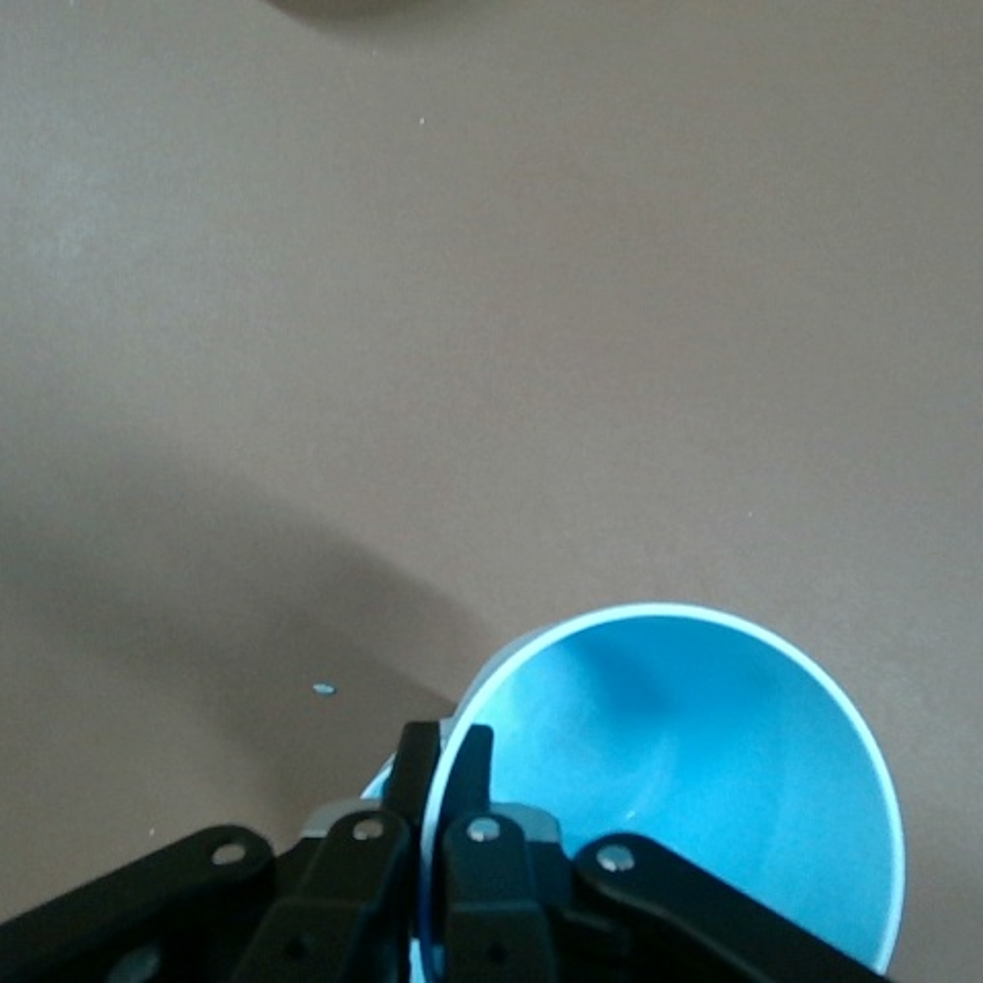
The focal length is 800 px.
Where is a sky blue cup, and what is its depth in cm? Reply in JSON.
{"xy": [678, 725], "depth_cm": 18.9}
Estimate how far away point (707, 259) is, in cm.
32.1
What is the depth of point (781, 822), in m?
0.159
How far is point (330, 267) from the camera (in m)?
0.308
